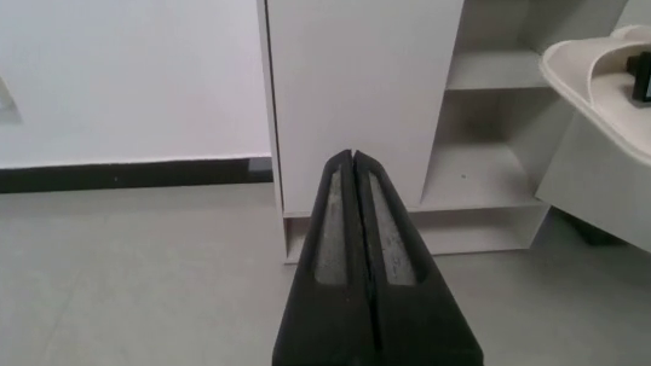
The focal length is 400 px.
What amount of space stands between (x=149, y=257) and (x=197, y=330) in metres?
0.17

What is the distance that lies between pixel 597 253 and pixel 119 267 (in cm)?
87.9

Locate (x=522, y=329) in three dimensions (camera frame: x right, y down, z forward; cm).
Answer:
(31.3, 23.3, 62.5)

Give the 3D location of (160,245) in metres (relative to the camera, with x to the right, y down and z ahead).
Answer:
(-0.302, 0.115, 0.712)

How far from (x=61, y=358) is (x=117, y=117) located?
410mm

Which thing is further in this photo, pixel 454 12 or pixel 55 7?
pixel 55 7

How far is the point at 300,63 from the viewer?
0.45m

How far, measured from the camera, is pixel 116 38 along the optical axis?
635mm

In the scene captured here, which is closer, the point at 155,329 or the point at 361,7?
the point at 361,7

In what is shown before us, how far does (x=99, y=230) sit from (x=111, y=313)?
187 millimetres

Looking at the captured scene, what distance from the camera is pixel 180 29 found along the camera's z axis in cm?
63.6

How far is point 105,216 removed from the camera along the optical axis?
75.4 cm

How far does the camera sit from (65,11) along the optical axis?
0.60 meters

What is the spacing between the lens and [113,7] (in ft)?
1.99

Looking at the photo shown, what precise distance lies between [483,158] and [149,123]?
618 mm

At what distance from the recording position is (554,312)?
0.65m

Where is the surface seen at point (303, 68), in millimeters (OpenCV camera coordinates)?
(-26, -134, 455)

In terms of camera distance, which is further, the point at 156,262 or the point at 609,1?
the point at 156,262

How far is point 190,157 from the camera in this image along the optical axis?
78.7 cm

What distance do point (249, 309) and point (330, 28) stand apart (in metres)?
0.44

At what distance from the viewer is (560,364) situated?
0.58 m
